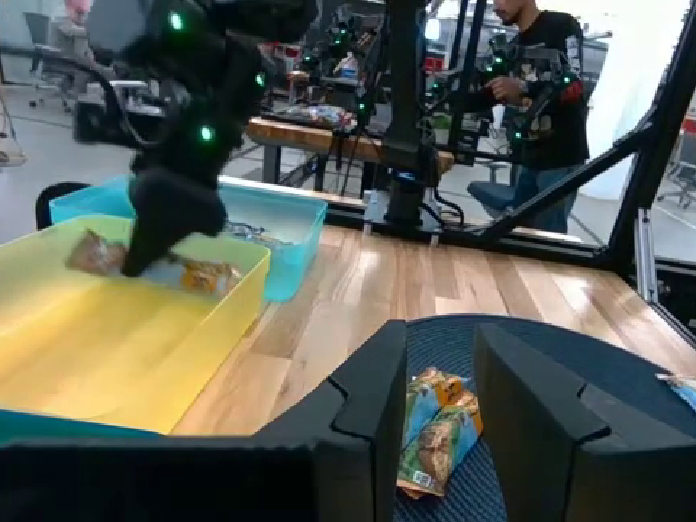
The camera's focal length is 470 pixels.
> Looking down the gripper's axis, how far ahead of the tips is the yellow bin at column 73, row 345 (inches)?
9.4 inches
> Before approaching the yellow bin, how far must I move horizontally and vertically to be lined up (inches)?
left by 11.3 inches; down by 5.4 inches
